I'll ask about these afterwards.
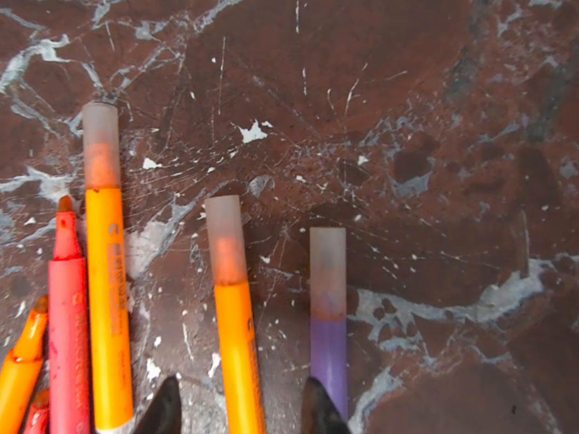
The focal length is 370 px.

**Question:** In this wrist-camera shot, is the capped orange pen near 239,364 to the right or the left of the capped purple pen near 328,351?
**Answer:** left

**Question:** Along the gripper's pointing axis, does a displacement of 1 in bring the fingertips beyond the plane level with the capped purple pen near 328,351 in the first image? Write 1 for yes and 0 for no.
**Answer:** 0

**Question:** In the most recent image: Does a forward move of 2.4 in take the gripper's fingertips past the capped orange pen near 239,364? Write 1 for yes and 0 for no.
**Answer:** 1

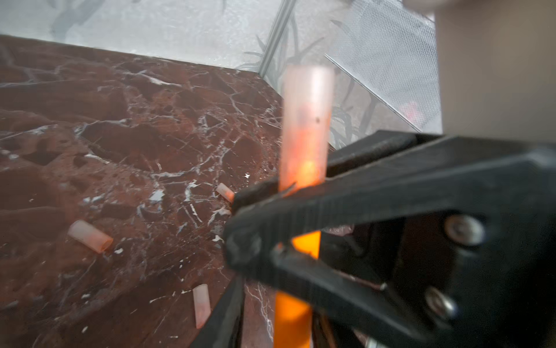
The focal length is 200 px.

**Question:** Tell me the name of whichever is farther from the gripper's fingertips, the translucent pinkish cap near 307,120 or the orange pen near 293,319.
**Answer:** translucent pinkish cap

